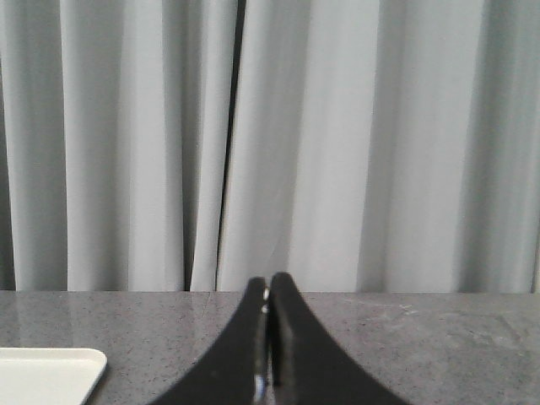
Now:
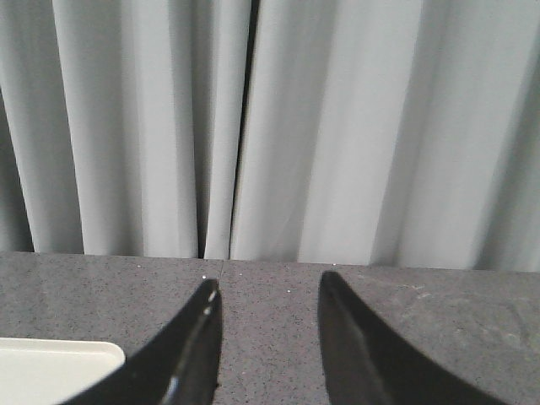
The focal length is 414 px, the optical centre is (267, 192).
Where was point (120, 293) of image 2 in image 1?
[103, 316]
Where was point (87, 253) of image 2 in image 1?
[69, 290]
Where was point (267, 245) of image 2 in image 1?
[254, 275]
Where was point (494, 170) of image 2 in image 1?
[461, 189]
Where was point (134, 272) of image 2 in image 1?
[118, 301]
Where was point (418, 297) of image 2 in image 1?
[406, 313]
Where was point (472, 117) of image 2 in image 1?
[434, 142]
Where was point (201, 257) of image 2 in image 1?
[187, 290]
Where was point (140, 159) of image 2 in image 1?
[131, 188]
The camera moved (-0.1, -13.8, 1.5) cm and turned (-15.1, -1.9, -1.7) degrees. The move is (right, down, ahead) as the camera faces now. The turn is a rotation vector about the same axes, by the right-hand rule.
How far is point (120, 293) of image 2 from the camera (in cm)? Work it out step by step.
Match in image 1: (103, 316)
Lens distortion: small
Corrected for the turn = (103, 316) rotated by (15.1, 1.9, 1.7) degrees = (123, 198)
Parallax in y = 198 - 293 = -95 px
Pixels from centre = 198 - 192 = 6 px
Depth = (focal length * move down - pixels from centre * move ahead) / parallax = (414 * (-13.8) - 6 * 1.5) / (-95) = (-5713.2 - 9) / (-95) = -5722.2 / (-95) = 60.2 cm
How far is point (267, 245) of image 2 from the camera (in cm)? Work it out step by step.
Match in image 1: (254, 275)
Lens distortion: small
Corrected for the turn = (254, 275) rotated by (15.1, 1.9, 1.7) degrees = (267, 165)
Parallax in y = 165 - 245 = -80 px
Pixels from centre = 165 - 192 = -27 px
Depth = (focal length * move down - pixels from centre * move ahead) / parallax = (414 * (-13.8) - (-27) * 1.5) / (-80) = (-5713.2 - (-40.5)) / (-80) = -5672.7 / (-80) = 70.9 cm
